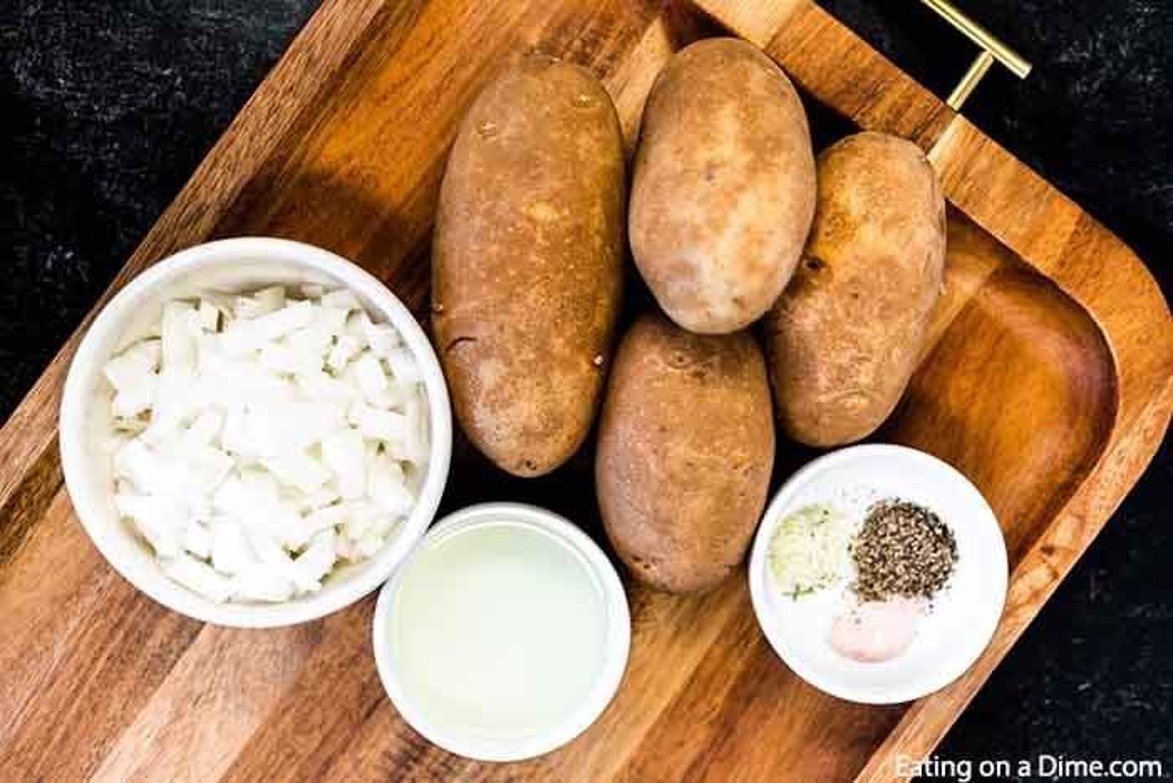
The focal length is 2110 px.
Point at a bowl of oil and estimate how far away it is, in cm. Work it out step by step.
Position in the image: (501, 634)
Endpoints: (421, 731), (582, 534)
Apparent size = sqrt((582 - 421)**2 + (731 - 534)**2) = 254 px
Actual size ~ 8.7 cm
Distance from the camera = focal length * actual size / apparent size = 2110 * 8.7 / 254 = 72.3 cm
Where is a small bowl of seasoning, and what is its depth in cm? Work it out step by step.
Position in the image: (877, 572)
Endpoints: (853, 448), (904, 700)
Apparent size = sqrt((904 - 853)**2 + (700 - 448)**2) = 257 px
Actual size ~ 8.8 cm
Distance from the camera = focal length * actual size / apparent size = 2110 * 8.8 / 257 = 72.2 cm
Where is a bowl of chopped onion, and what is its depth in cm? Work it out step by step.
Position in the image: (255, 433)
Endpoints: (64, 393), (446, 473)
Apparent size = sqrt((446 - 64)**2 + (473 - 393)**2) = 390 px
Actual size ~ 12.6 cm
Distance from the camera = focal length * actual size / apparent size = 2110 * 12.6 / 390 = 68.2 cm
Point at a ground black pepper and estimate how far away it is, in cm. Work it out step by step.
Position in the image: (902, 552)
Endpoints: (855, 567), (952, 535)
Apparent size = sqrt((952 - 855)**2 + (567 - 535)**2) = 102 px
Actual size ~ 3.5 cm
Distance from the camera = focal length * actual size / apparent size = 2110 * 3.5 / 102 = 72.4 cm
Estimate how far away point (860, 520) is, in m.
0.729
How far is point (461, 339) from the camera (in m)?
0.674
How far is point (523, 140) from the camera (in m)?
0.665
